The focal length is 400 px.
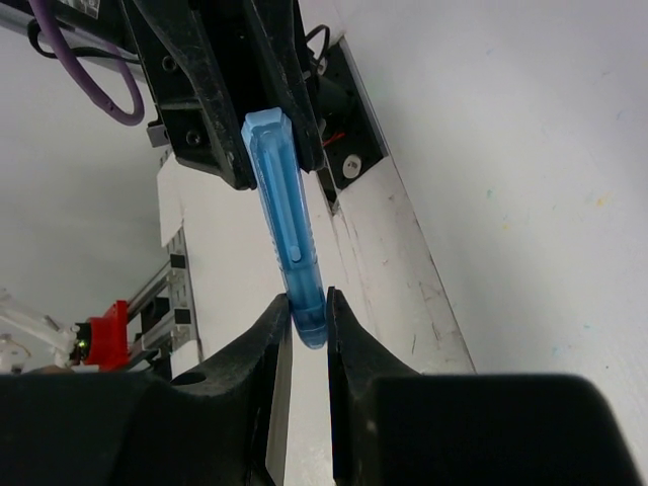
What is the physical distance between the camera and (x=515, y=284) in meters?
0.321

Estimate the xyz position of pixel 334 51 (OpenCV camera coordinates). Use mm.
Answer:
(11, -252, 515)

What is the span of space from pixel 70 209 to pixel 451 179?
3.325 feet

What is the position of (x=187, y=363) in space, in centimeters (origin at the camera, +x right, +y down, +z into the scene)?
(-24.1, 20.7, 69.6)

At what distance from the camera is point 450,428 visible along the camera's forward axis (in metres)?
0.031

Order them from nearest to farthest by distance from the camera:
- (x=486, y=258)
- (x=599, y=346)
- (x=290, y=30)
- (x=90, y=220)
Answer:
(x=290, y=30) < (x=599, y=346) < (x=486, y=258) < (x=90, y=220)

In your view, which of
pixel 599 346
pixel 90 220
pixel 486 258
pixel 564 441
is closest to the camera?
pixel 564 441

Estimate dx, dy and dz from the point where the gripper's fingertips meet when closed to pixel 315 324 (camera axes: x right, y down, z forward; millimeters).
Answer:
(2, 8, -11)

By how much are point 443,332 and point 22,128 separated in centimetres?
89.8

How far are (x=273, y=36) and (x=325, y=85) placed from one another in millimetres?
339

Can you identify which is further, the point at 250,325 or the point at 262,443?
the point at 250,325

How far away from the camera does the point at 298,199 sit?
121 mm

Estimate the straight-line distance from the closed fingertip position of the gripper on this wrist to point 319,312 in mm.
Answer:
13

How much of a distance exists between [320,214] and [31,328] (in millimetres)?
654

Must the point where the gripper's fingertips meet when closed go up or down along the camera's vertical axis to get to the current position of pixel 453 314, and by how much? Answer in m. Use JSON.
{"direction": "down", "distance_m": 0.042}

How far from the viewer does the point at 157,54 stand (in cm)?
16.2

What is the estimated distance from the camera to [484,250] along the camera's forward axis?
1.127 feet

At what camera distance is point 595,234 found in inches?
11.19

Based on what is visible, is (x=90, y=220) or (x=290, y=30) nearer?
(x=290, y=30)

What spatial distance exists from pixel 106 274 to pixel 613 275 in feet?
4.552

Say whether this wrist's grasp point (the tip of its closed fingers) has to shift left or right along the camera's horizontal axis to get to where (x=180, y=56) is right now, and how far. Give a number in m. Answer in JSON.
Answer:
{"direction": "left", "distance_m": 0.041}

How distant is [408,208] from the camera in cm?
40.6

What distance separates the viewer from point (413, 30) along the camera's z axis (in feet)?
1.402

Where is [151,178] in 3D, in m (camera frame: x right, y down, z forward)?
(-0.436, -0.168, 0.994)

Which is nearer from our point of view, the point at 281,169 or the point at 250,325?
the point at 281,169

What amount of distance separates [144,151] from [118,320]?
1.257 ft

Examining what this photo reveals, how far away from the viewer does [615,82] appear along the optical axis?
0.937 ft
